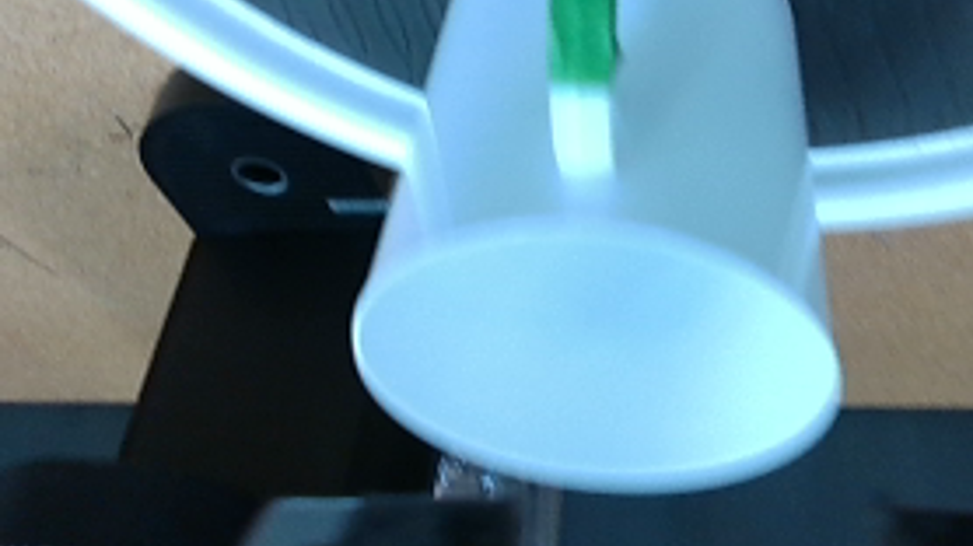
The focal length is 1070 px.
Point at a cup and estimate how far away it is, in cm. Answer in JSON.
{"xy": [617, 334], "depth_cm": 19.5}
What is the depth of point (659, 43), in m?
0.160
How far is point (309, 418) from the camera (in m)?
0.509
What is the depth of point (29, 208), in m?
0.646
